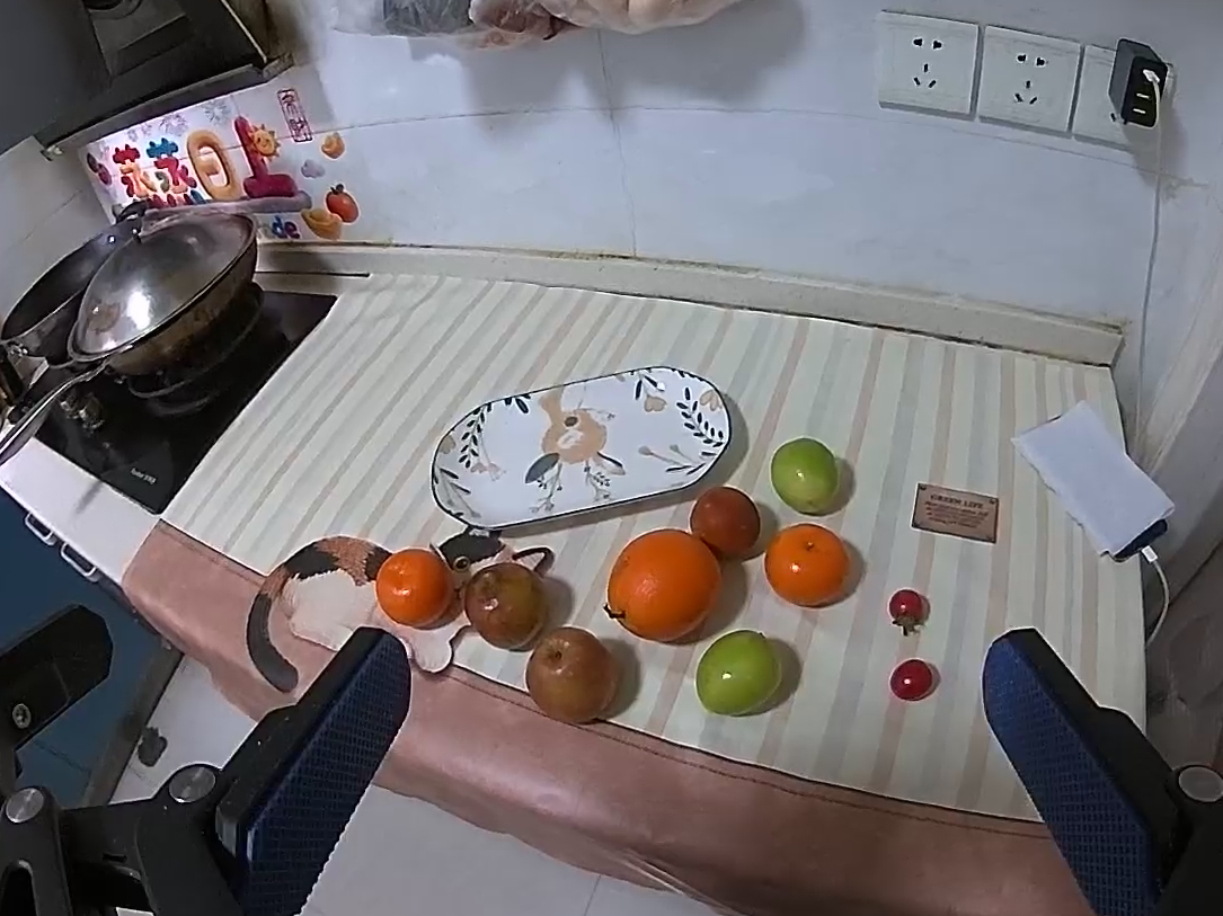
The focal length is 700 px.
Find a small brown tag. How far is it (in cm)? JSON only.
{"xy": [947, 512], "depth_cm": 57.3}
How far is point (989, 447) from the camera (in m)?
0.62
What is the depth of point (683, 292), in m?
0.80
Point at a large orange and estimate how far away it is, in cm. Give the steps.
Position in the image: (665, 577)
Edges: (638, 634), (689, 533)
Apparent size = √((689 - 638)² + (634 - 533)²) = 113 px
Real size ≈ 8.2 cm
Distance = focal length × real size / apparent size = 700 × 8.2 / 113 = 50.8 cm
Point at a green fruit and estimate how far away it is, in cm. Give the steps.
Position in the image: (741, 668)
Edges: (697, 672), (780, 672)
Apparent size = 780 - 697 = 83 px
Real size ≈ 5.7 cm
Distance = focal length × real size / apparent size = 700 × 5.7 / 83 = 48.1 cm
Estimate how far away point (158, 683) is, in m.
1.27
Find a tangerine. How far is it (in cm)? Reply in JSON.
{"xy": [415, 587], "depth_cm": 51.7}
